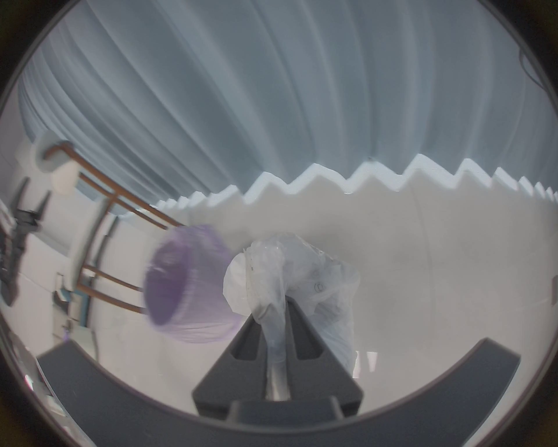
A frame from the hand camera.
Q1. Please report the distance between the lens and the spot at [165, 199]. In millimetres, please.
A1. That's 903 millimetres.

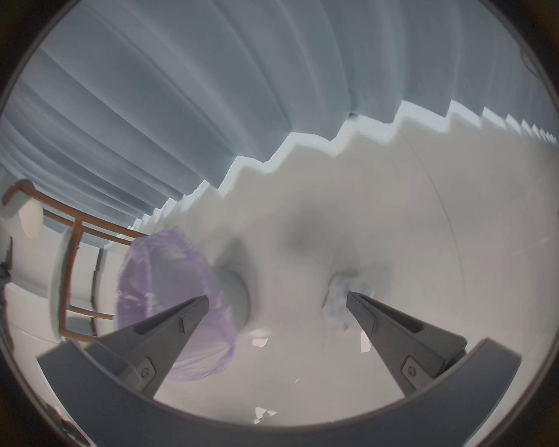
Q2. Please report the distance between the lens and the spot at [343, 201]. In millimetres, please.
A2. That's 322 millimetres.

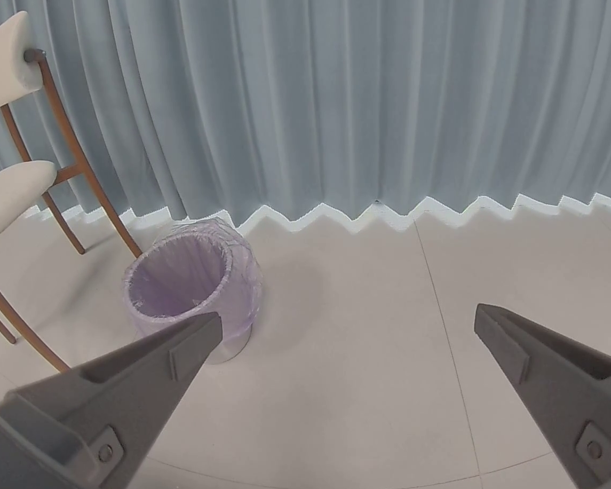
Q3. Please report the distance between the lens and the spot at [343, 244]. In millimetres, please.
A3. That's 840 millimetres.

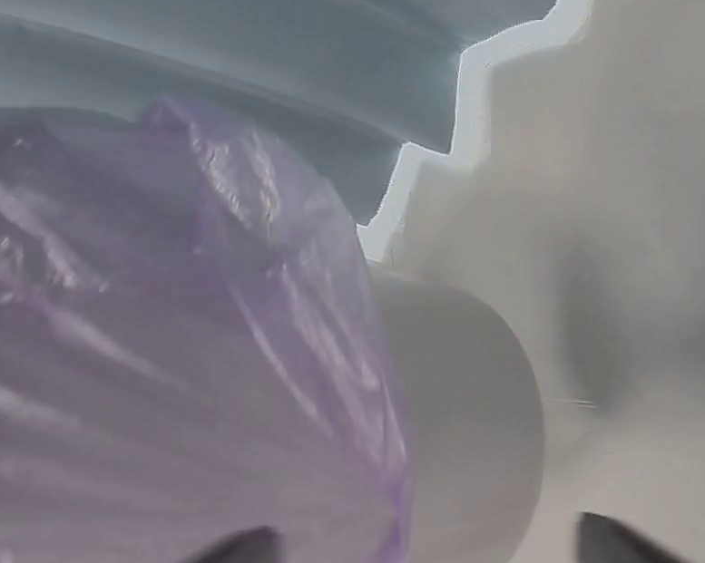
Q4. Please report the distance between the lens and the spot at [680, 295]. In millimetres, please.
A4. That's 271 millimetres.

